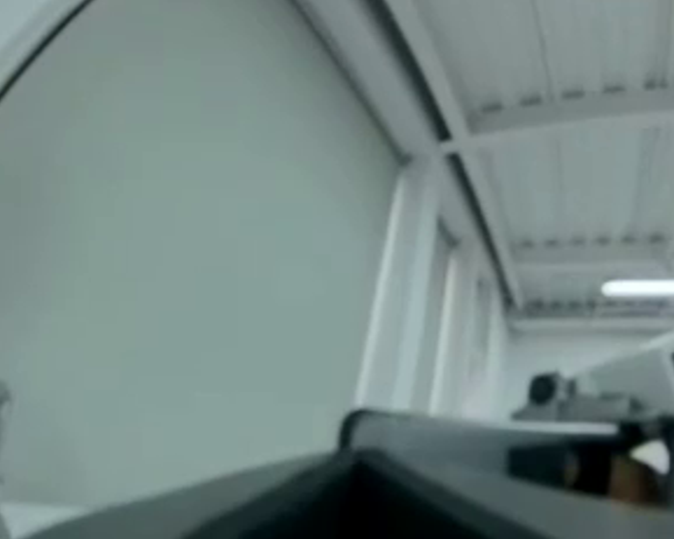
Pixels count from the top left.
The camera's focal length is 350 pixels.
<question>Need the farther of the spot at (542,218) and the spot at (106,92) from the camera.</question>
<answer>spot at (542,218)</answer>
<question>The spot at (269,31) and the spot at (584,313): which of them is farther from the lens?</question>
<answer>spot at (584,313)</answer>
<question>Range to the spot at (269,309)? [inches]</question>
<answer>42.3</answer>
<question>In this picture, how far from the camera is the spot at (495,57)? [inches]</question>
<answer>60.9</answer>
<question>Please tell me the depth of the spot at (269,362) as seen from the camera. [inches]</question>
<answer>41.7</answer>
